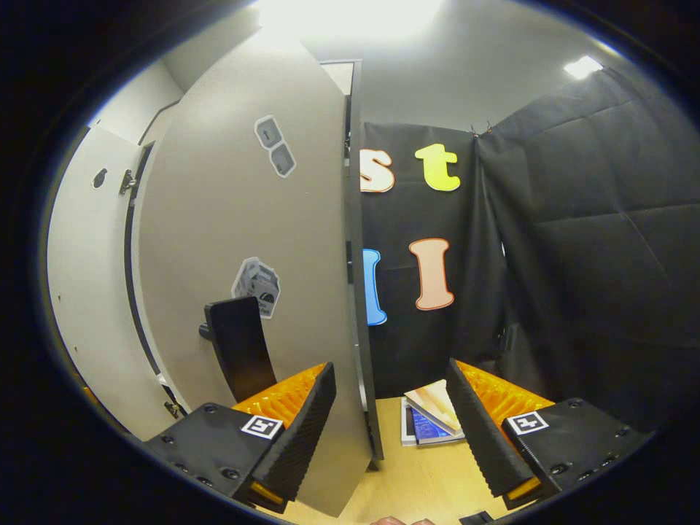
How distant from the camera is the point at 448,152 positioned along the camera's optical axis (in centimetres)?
97.3

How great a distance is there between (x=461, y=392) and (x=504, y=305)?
0.950 m

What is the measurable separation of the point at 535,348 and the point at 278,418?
0.971 metres

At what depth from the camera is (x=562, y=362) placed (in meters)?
0.461

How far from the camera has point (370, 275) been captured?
2.514 feet

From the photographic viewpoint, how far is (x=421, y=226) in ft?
2.869

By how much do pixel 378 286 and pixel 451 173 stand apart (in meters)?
0.695

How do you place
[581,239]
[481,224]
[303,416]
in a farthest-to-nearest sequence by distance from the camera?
[481,224]
[581,239]
[303,416]

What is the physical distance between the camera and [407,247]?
85.1 centimetres

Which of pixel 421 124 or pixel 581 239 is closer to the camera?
pixel 581 239

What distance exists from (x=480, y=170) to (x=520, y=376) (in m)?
1.123

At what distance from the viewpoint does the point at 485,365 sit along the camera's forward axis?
0.787 meters

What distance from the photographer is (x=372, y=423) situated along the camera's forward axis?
1.004 ft

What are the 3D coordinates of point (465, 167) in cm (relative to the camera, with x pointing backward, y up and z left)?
(-96.9, 55.1, -55.6)

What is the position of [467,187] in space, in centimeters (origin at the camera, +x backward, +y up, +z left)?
(-94.9, 41.2, -54.4)

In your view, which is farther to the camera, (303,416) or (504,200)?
(504,200)

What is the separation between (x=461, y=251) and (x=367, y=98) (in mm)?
1122

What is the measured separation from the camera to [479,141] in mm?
972

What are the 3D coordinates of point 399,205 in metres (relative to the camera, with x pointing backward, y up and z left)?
(-0.876, 0.258, -0.189)

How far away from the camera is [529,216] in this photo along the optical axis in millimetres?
642

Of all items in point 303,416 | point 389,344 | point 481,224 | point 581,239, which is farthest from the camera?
point 481,224

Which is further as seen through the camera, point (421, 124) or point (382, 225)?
point (421, 124)

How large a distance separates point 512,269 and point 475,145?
2.635 ft
